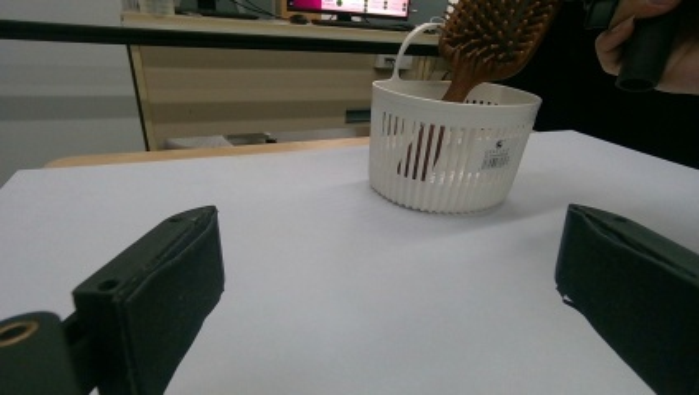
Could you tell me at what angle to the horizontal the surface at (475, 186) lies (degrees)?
85

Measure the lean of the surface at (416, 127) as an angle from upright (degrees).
7

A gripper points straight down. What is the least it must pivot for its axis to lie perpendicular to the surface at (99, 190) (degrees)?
0

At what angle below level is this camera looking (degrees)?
26

